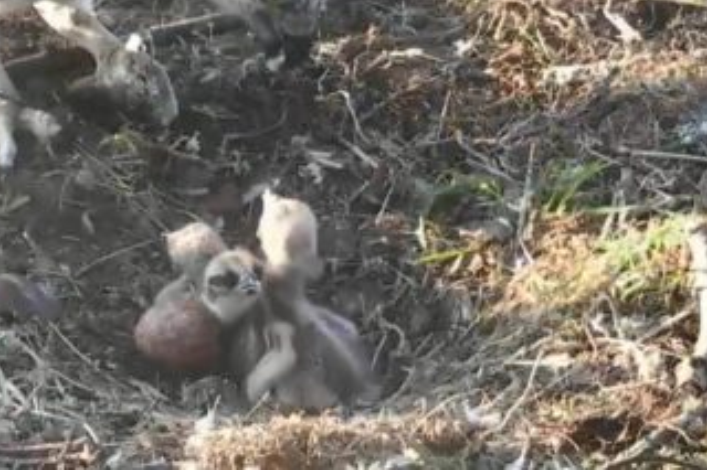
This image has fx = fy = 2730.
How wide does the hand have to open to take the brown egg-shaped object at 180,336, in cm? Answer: 4.4 centimetres
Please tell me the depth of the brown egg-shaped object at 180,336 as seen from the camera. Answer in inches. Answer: 60.4 inches
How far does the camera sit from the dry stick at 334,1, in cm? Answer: 162.5 centimetres
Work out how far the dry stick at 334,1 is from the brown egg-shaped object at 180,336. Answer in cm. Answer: 23.0 centimetres
